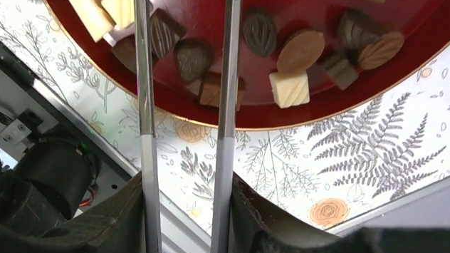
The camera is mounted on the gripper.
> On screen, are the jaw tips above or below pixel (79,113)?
below
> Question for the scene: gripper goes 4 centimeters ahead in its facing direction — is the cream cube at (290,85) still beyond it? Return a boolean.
true
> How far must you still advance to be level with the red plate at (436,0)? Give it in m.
~0.124 meters
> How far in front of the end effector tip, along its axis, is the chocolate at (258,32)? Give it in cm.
~10.8 centimeters
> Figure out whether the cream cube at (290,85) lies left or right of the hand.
right
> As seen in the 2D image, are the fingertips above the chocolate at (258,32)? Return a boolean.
false
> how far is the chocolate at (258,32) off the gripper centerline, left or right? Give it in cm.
4.8 centimeters right
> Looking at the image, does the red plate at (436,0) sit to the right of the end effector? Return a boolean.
true
